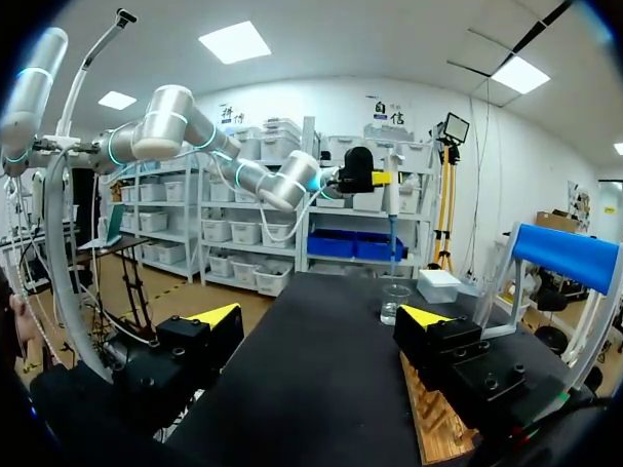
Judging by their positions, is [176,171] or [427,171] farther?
[176,171]

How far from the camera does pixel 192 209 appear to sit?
249.3 centimetres

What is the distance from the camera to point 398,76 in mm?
1957

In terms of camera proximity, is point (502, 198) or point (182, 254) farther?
point (182, 254)

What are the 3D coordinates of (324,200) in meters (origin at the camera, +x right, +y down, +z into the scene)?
(0.115, -0.285, 1.862)

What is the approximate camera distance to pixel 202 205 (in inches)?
83.81

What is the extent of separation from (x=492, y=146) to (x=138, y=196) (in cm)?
495.7

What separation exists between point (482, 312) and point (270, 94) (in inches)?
117.13

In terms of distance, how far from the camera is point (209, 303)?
6.206ft

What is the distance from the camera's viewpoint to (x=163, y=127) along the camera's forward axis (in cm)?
36.0

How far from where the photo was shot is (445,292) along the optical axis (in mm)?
530

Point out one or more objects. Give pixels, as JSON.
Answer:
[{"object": "beaker", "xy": [395, 306]}]

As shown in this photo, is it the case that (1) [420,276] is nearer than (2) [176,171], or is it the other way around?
(1) [420,276]

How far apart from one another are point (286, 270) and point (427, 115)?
2.408 metres

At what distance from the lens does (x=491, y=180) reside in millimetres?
1979

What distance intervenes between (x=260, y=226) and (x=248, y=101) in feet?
5.737

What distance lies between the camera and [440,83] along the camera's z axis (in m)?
1.832

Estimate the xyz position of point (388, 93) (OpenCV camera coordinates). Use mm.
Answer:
(907, -1679, 2089)
